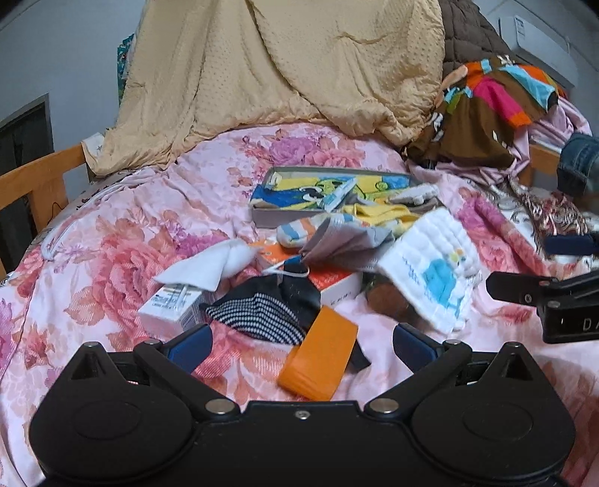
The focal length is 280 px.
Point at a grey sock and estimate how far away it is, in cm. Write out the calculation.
Position in the image: (348, 244)
Edge pixels: (309, 240), (386, 249)
Size in pixels = √((386 - 309)² + (249 - 240)²) = 78 px
Physical size ≈ 8.4 cm
Distance = focal length × physical size / size in pixels = 280 × 8.4 / 78 = 30.2 cm
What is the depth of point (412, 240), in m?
0.278
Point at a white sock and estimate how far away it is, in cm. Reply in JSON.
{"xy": [210, 264], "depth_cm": 29.0}
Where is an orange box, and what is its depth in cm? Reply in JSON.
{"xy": [320, 362], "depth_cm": 19.7}
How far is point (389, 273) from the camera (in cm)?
26.5
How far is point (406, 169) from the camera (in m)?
0.718
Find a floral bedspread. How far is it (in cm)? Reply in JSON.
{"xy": [112, 232], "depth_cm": 29.5}
